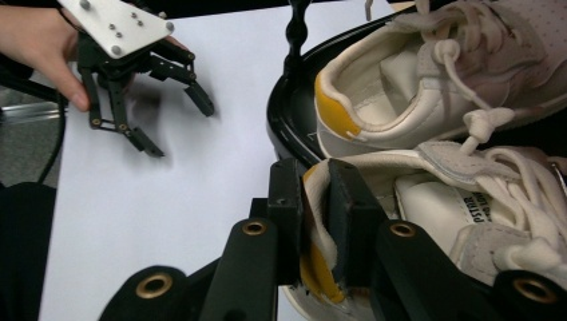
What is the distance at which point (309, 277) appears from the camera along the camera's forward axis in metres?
0.083

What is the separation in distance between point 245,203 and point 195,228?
0.053m

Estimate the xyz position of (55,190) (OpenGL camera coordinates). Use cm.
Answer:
(-28.5, -3.8, -36.1)

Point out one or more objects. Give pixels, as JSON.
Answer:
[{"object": "white shoe", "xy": [467, 221]}]

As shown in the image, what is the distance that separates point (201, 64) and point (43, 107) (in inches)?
46.60

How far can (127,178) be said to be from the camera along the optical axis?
1.004ft

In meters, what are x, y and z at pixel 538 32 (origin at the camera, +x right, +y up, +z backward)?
(0.127, 0.063, -0.144)

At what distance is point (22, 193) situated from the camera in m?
0.347

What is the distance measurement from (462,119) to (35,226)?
423mm

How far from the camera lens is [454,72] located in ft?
0.428

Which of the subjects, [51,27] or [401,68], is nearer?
[401,68]

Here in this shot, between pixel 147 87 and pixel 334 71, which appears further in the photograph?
pixel 147 87

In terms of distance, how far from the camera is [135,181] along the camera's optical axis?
305 millimetres

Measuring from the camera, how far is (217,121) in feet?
1.153

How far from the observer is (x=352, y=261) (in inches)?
2.98

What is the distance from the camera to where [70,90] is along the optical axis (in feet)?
0.875

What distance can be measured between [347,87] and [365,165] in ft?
0.204

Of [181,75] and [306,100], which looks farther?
[181,75]
